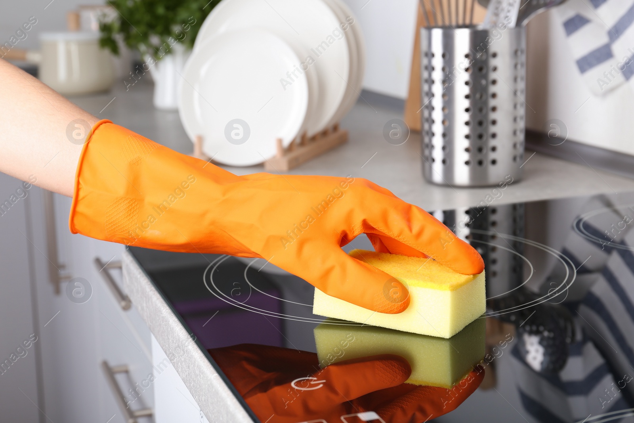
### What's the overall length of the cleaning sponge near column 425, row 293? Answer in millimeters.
114mm.

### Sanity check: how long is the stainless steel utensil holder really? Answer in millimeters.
157mm.

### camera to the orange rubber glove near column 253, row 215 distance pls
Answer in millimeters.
655mm.

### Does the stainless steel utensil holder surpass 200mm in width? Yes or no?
No.

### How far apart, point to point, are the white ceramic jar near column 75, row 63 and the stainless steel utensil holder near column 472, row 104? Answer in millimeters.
820mm.

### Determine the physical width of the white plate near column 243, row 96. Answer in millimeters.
157mm.

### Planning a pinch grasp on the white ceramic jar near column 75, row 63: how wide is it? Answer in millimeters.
129mm.

